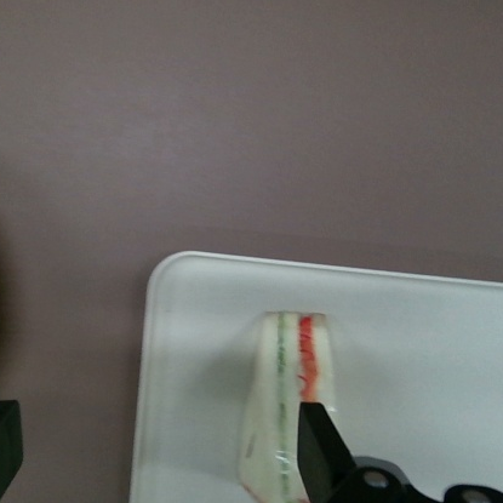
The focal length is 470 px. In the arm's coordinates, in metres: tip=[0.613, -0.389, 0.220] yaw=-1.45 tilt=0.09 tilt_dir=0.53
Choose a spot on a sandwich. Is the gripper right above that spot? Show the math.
Sandwich: pixel (287, 396)
Going straight down, the gripper lands at: (192, 301)
Offset right in the picture ≈ 0.068 m
Offset up in the picture ≈ -0.058 m
Picture right, in the arm's axes = (cos(yaw), sin(yaw)) = (cos(-1.45), sin(-1.45)) = (0.121, -0.993)
Picture up, in the arm's axes = (-sin(yaw), cos(yaw)) = (0.993, 0.121)
Move = offset right × picture right + offset up × picture up = 0.068 × (0.121, -0.993) + (-0.058) × (0.993, 0.121) = (-0.049, -0.075) m
New position = tip + move = (0.613, -0.389) + (-0.049, -0.075) = (0.564, -0.464) m
Length of the move = √((-0.049)² + (-0.075)²) = 0.090 m
Lined up (within 0.02 m)? 0.090 ≥ 0.02, so no
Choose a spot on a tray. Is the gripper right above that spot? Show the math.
Tray: pixel (449, 361)
Going straight down, the gripper lands at: (192, 301)
Offset right in the picture ≈ 0.205 m
Offset up in the picture ≈ -0.051 m
Picture right, in the arm's axes = (cos(yaw), sin(yaw)) = (cos(-1.45), sin(-1.45)) = (0.121, -0.993)
Picture up, in the arm's axes = (-sin(yaw), cos(yaw)) = (0.993, 0.121)
Move = offset right × picture right + offset up × picture up = 0.205 × (0.121, -0.993) + (-0.051) × (0.993, 0.121) = (-0.026, -0.210) m
New position = tip + move = (0.613, -0.389) + (-0.026, -0.210) = (0.587, -0.599) m
Length of the move = √((-0.026)² + (-0.210)²) = 0.212 m
Lined up (within 0.02 m)? 0.212 ≥ 0.02, so no
